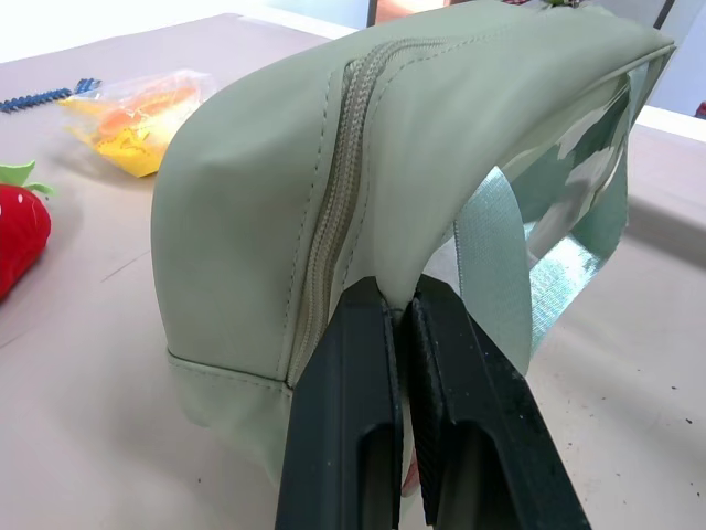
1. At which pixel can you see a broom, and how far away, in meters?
Broom not found.
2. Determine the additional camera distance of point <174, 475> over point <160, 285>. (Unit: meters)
0.056
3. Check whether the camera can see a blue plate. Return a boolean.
False
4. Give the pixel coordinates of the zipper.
<337, 188>
